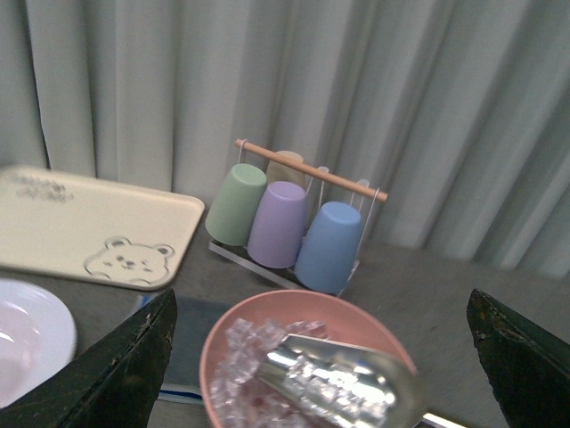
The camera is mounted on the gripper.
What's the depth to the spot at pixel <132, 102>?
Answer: 60.6 cm
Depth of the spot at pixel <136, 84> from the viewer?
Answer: 58.7 cm
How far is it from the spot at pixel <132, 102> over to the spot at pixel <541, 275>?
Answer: 91.3 cm
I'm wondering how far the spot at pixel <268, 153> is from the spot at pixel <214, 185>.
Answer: 17.8 cm
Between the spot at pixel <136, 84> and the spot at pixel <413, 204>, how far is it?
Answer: 56.3 cm
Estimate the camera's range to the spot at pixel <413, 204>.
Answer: 72.3 cm
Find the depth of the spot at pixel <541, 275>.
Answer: 78.2 cm
